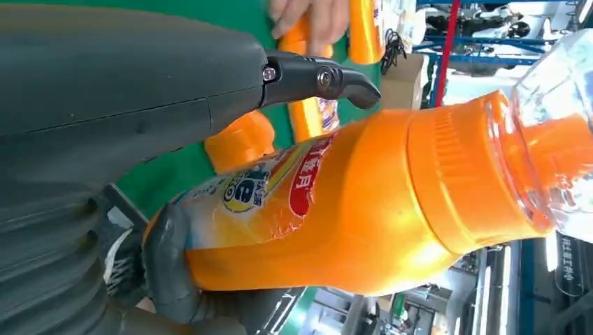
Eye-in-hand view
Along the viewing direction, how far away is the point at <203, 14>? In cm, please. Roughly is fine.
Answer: 29 centimeters
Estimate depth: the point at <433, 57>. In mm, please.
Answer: 2408 millimeters
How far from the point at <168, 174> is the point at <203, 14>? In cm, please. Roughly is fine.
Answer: 16 centimeters
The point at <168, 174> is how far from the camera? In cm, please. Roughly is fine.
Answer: 29 centimeters
